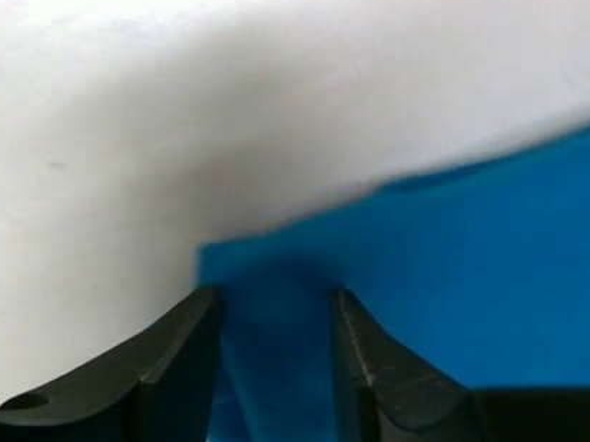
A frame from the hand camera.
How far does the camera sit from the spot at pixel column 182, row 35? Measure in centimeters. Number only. 13.9
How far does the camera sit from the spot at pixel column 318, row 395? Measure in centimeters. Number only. 16.4
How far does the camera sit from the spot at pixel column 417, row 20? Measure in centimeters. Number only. 14.5
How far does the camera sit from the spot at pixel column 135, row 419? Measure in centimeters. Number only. 7.6
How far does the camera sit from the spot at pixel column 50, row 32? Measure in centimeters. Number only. 13.5
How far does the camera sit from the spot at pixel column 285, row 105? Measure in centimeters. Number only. 14.8
